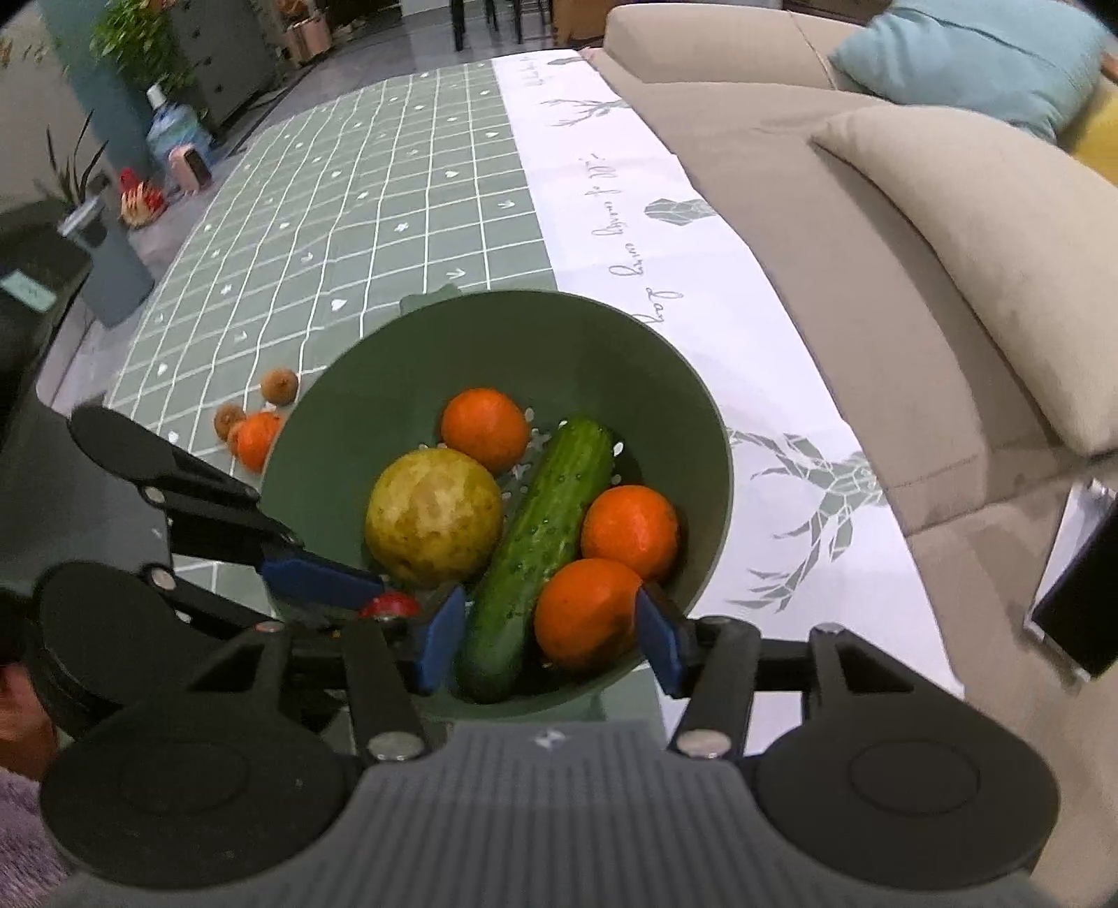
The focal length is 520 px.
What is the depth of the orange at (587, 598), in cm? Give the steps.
Physical span ≈ 4.2 cm
Opposite edges: (577, 672), (594, 557)
Apparent span = √((594 − 577)² + (672 − 557)²) = 116 px
Distance from the camera = focal length × physical span / apparent span = 520 × 4.2 / 116 = 18.8 cm
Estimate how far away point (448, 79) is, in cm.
69.8
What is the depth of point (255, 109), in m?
2.33
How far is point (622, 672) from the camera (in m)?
0.14
